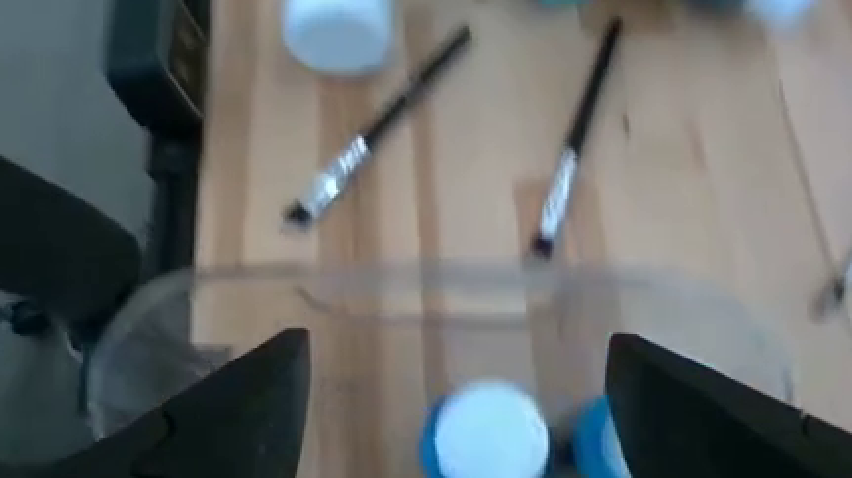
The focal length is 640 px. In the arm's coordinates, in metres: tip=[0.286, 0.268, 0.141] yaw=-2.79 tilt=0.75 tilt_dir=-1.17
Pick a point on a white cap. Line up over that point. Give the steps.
White cap: pixel (489, 425)
Where the gripper would land: (452, 402)
Error right in the image ≈ 0.009 m
Error up in the image ≈ -0.005 m
Image right, in the arm's axes = (cos(yaw), sin(yaw)) = (cos(-2.79), sin(-2.79)) = (-0.939, -0.344)
Image up, in the arm's axes = (-sin(yaw), cos(yaw)) = (0.344, -0.939)
Move = error right * image right + error up * image up = 0.009 * (-0.939, -0.344) + (-0.005) * (0.344, -0.939) = (-0.010, 0.002) m
Goal = tip + move = (0.286, 0.268) + (-0.010, 0.002) = (0.276, 0.270) m
Length of the move = sqrt((-0.010)^2 + 0.002^2) = 0.010 m
Lined up already (within 0.02 m)? 0.010 < 0.02, so yes
